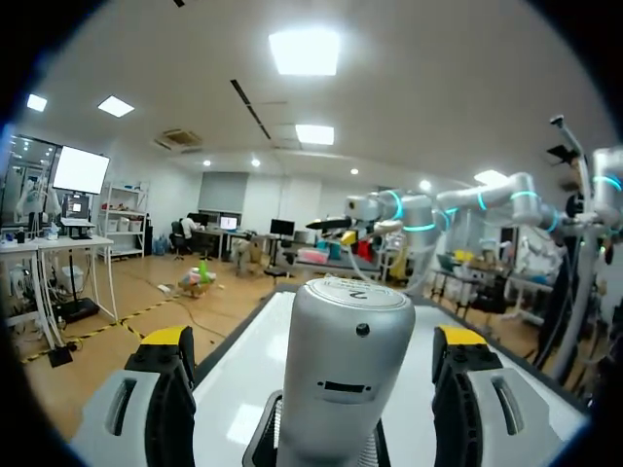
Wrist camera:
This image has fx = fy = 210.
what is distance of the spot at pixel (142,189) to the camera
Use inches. About 130.8 inches
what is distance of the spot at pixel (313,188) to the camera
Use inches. About 196.1 inches
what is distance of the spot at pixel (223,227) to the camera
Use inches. About 184.9 inches
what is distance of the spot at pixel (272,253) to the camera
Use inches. About 187.7 inches
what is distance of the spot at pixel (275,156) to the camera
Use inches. About 160.4 inches
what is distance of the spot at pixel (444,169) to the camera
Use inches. About 135.8 inches
